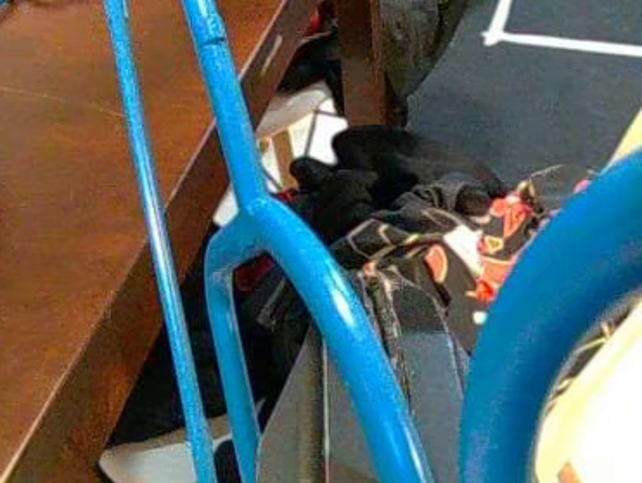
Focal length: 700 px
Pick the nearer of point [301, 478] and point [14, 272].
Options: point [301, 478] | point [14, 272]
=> point [301, 478]
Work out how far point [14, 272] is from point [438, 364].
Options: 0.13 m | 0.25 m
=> 0.25 m
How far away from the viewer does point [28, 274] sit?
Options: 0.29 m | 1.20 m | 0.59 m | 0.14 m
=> 0.29 m
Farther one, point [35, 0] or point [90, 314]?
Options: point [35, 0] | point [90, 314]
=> point [35, 0]
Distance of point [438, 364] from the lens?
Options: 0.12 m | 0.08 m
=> 0.08 m
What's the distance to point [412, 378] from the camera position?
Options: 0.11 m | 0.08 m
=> 0.08 m
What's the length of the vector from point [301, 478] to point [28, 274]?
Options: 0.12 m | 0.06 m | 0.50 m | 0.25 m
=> 0.25 m
